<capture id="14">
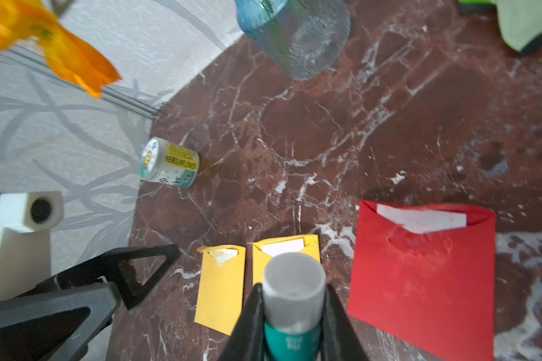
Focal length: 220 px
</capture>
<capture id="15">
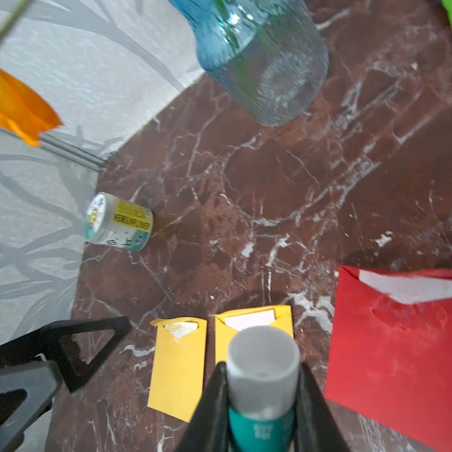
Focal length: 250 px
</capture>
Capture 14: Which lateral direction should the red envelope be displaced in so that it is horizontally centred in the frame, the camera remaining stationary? left
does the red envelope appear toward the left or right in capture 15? right
